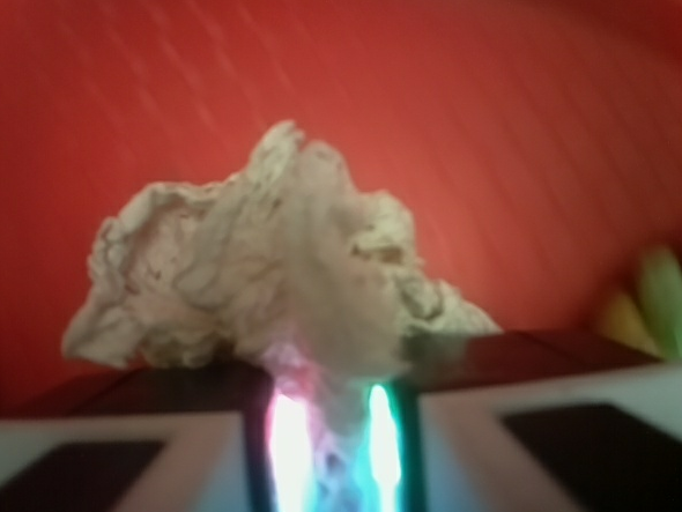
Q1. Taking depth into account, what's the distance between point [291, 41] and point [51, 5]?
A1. 2.3 inches.

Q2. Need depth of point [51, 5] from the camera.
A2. 3.2 inches.

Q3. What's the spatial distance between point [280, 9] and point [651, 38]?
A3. 3.6 inches.

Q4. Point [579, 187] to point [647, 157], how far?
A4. 0.8 inches.

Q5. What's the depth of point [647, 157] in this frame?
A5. 3.4 inches.

